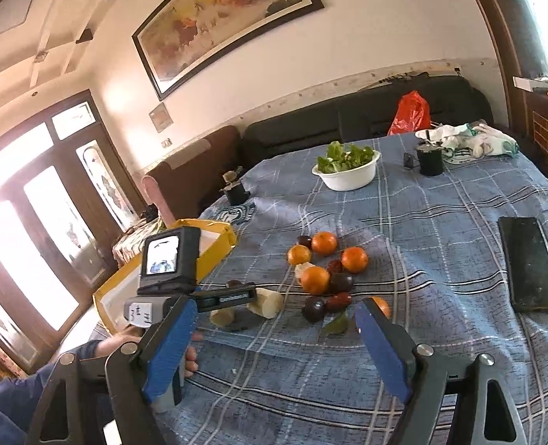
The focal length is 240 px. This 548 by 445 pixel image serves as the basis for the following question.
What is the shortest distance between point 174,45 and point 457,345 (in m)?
2.719

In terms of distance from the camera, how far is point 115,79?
2237mm

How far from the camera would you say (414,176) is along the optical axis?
42.8 cm

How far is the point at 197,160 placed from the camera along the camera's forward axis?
5.497 ft

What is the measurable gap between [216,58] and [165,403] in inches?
90.65

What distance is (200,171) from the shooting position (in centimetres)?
169.5

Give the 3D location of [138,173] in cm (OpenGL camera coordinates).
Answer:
(-198.4, 73.5, -307.8)

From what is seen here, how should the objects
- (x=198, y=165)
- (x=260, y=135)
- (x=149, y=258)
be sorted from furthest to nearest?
(x=260, y=135), (x=198, y=165), (x=149, y=258)

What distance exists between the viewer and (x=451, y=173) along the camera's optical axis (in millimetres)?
383

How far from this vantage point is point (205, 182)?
1.740m

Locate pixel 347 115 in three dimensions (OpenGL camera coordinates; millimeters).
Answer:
(497, 731, -1466)

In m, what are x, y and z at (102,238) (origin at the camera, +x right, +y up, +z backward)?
(-2.342, -0.189, -2.679)

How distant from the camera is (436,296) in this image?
199mm

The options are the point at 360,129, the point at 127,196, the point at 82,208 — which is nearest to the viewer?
the point at 360,129

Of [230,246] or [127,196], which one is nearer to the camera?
[230,246]

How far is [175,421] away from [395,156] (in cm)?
67.1

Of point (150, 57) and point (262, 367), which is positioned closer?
point (262, 367)

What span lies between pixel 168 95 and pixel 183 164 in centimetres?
124.0

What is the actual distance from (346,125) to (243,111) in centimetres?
97.6

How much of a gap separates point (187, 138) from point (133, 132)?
3.330 ft

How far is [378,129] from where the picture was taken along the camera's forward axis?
1368 millimetres

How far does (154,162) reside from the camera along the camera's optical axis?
284.2cm

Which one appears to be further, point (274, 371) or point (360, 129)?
point (360, 129)
